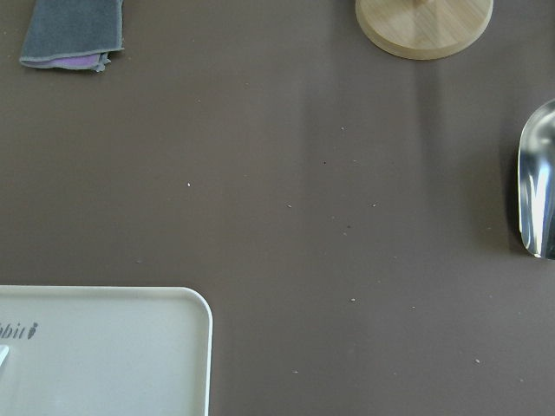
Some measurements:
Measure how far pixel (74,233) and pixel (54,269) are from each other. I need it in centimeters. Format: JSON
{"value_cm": 4.3}
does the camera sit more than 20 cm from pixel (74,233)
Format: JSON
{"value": true}
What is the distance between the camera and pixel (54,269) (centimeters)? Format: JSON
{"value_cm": 43.4}
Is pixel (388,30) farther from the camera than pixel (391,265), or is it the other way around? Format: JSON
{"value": "pixel (388,30)"}
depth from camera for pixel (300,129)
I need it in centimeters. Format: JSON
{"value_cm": 44.0}
